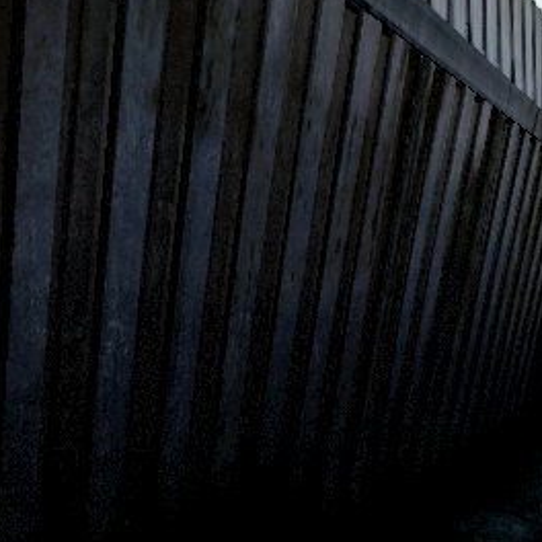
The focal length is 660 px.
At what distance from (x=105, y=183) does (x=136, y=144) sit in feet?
0.49

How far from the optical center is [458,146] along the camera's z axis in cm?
384

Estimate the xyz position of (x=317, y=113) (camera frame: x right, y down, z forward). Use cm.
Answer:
(18, -58, 266)

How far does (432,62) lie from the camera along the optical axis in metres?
3.39

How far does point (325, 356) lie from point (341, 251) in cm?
48

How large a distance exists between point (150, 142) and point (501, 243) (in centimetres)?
345

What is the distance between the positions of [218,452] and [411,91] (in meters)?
1.97

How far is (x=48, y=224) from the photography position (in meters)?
1.75

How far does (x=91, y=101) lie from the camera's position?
6.04ft

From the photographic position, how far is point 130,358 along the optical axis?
204 centimetres

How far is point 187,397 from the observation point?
2277 millimetres

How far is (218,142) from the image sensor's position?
2.23 m

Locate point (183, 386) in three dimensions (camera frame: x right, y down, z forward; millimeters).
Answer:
(-301, 414, 2252)

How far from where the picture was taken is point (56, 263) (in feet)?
5.86

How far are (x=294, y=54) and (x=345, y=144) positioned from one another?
1.56 ft

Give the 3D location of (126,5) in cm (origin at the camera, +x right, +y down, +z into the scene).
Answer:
(-38, -68, 188)

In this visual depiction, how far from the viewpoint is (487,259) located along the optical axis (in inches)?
181

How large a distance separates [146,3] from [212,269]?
2.73 ft
